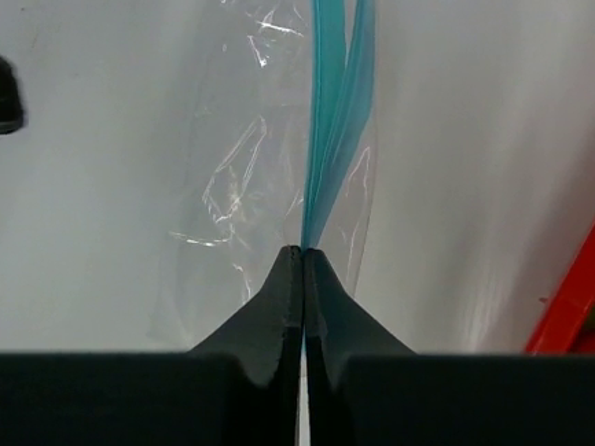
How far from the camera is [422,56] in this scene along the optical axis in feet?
1.052

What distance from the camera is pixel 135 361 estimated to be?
34mm

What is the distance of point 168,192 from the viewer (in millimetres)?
352

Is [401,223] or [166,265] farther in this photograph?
[166,265]

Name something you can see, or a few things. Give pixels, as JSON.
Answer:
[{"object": "zipper", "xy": [329, 63]}]

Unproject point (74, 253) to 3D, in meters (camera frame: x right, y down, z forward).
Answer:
(-0.149, 0.020, 0.365)

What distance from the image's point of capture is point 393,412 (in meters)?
0.032

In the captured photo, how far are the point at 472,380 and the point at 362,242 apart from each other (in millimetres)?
284

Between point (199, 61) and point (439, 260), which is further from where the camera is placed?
point (199, 61)

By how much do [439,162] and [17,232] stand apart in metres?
0.289

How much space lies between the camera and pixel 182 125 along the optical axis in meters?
0.355

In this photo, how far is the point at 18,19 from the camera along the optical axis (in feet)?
1.311

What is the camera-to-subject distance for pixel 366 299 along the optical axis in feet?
1.030

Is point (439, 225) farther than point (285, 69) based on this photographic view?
No

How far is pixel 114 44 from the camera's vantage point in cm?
37.6

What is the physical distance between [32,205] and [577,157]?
35.2 centimetres

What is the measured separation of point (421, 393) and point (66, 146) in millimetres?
387

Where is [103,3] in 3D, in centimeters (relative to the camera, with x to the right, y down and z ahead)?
(-14.0, -15.9, 38.2)
